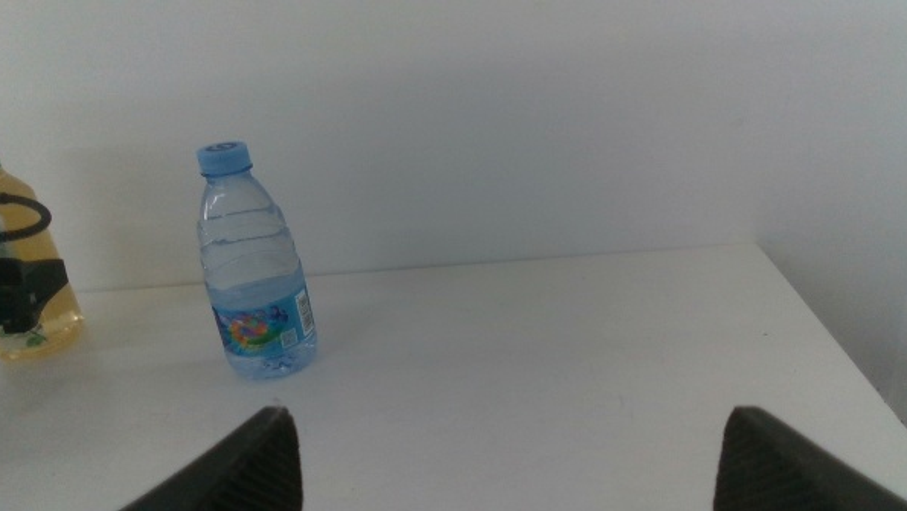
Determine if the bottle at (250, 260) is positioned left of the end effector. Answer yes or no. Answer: yes
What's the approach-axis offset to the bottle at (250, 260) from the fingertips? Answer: 345 millimetres
